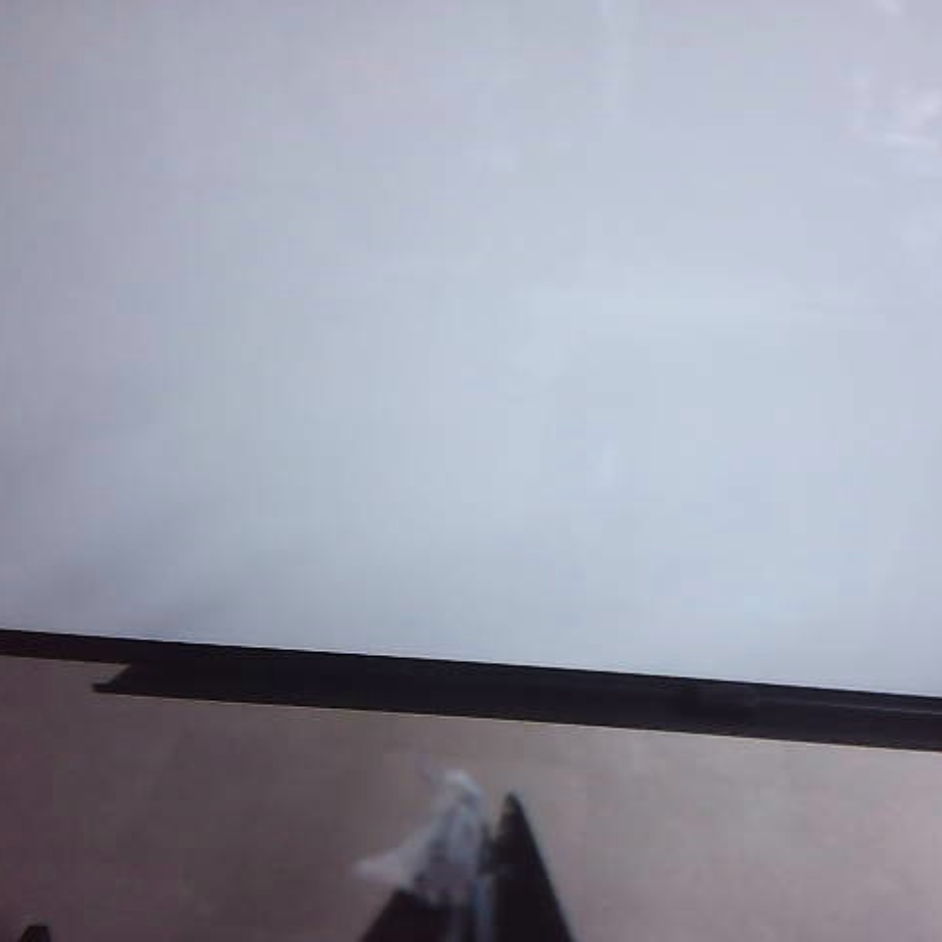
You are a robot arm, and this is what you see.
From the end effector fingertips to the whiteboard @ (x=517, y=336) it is 31.2 centimeters.
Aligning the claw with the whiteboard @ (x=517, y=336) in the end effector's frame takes 1.8 centimeters left and 5.7 centimeters down.
